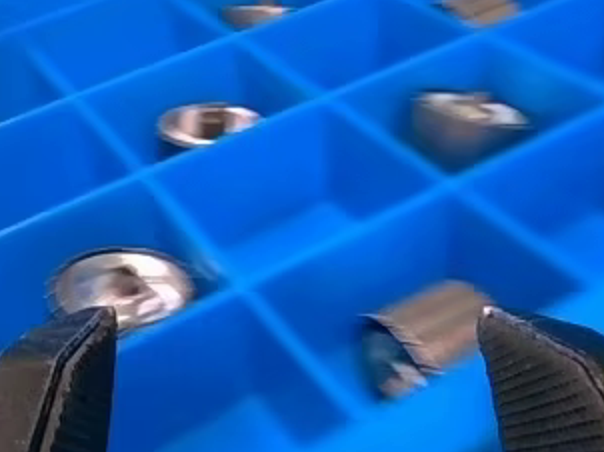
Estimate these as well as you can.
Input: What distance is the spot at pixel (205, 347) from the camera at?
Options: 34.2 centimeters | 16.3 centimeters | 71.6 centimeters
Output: 16.3 centimeters
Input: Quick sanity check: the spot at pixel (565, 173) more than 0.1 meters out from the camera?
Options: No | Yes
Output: Yes
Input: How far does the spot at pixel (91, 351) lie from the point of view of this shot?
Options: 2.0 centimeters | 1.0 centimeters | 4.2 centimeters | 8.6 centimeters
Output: 8.6 centimeters
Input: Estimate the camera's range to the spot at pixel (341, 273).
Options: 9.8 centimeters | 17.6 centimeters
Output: 17.6 centimeters
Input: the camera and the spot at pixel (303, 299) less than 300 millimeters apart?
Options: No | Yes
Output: Yes
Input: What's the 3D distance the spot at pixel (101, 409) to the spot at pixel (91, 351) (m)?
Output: 0.008 meters.
